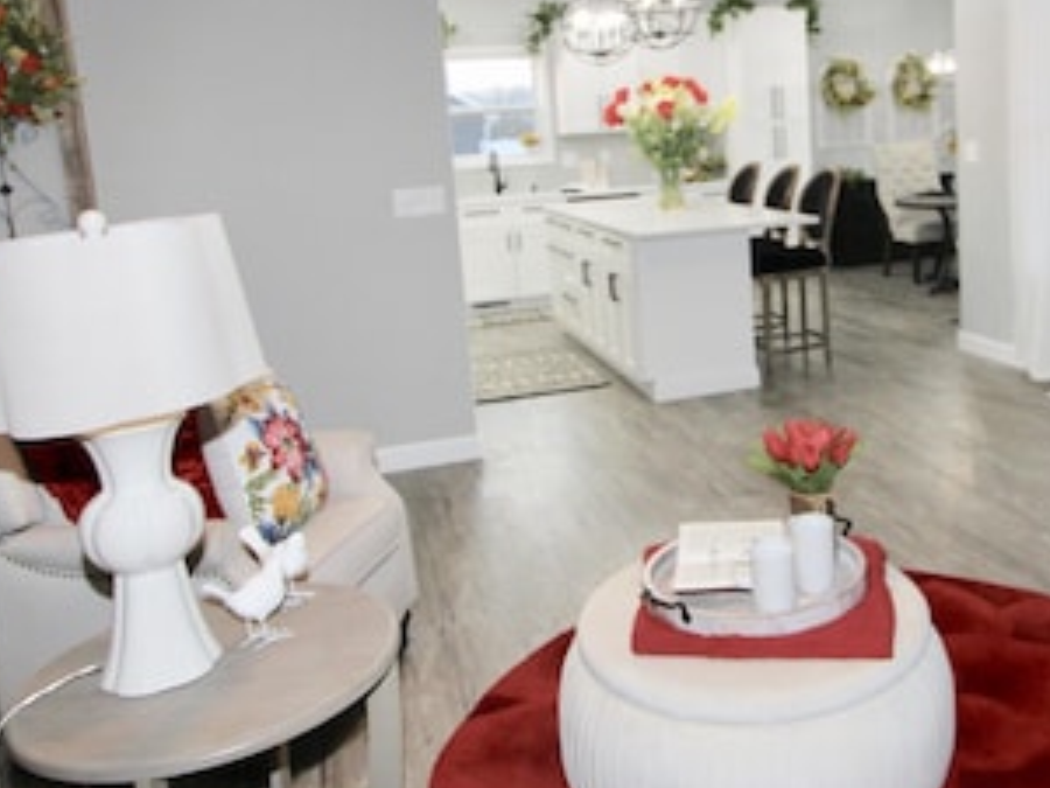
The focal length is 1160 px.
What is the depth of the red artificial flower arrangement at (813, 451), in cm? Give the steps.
Opposite edges: (758, 448), (857, 448)
Actual size ~ 21.1 cm
Size in pixels = 857 - 758 = 99 px
Depth = focal length * actual size / size in pixels = 1160 * 21.1 / 99 = 247.2 cm
